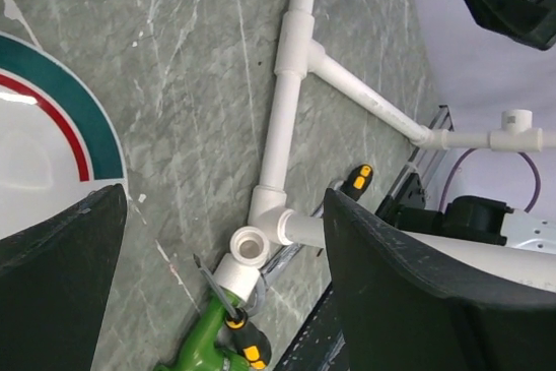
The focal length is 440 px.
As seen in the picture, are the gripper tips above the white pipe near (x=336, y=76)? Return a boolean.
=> False
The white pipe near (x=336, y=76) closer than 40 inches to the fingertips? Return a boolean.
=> True
